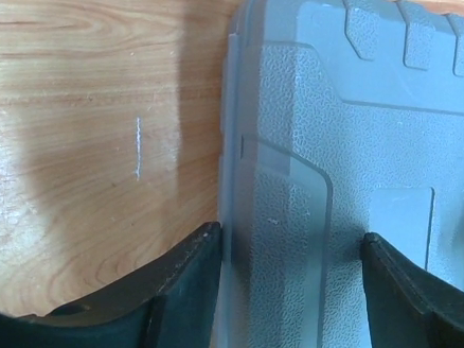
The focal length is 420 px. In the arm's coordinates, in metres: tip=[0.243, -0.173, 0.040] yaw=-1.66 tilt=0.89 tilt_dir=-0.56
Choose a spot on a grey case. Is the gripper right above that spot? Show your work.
Grey case: pixel (363, 105)
Going straight down, the gripper lands at: (291, 237)
Offset right in the image ≈ 0.020 m
Offset up in the image ≈ 0.047 m
Image right, in the arm's axes = (cos(yaw), sin(yaw)) = (cos(-1.66), sin(-1.66)) = (-0.089, -0.996)
Image up, in the arm's axes = (-sin(yaw), cos(yaw)) = (0.996, -0.089)
Move = offset right × image right + offset up × image up = 0.020 × (-0.089, -0.996) + 0.047 × (0.996, -0.089) = (0.045, -0.024) m
New position = tip + move = (0.243, -0.173) + (0.045, -0.024) = (0.288, -0.197) m
Length of the move = √(0.045² + (-0.024)²) = 0.051 m
Lined up (within 0.02 m)? 0.051 ≥ 0.02, so no
